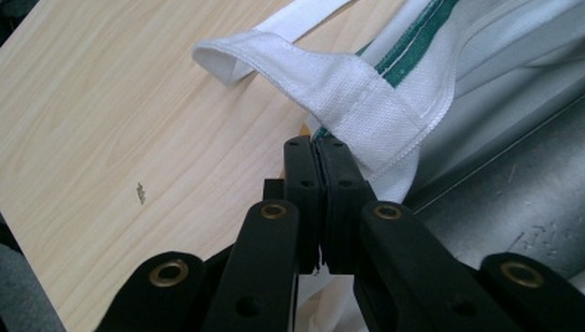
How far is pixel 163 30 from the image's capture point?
0.811ft

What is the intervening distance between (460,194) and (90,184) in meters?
0.259

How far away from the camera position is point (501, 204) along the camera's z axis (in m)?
0.169

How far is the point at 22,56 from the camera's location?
28.5 cm

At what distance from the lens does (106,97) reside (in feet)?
0.830

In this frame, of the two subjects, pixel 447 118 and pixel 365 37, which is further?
pixel 365 37

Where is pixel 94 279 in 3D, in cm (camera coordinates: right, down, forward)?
(-14.5, 8.4, 23.3)

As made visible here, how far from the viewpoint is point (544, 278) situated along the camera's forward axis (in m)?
0.058

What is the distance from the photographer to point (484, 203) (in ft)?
0.562

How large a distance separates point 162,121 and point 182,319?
20.9 cm

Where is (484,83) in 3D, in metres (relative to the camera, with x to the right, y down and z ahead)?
(0.103, -0.045, 0.171)

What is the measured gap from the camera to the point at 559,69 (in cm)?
16.8

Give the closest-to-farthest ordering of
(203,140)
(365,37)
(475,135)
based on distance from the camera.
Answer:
(475,135) → (365,37) → (203,140)

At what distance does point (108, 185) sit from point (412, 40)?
0.753ft

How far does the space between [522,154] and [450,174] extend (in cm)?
3.7

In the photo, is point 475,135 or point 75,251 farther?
point 75,251

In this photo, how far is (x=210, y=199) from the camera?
0.709 feet
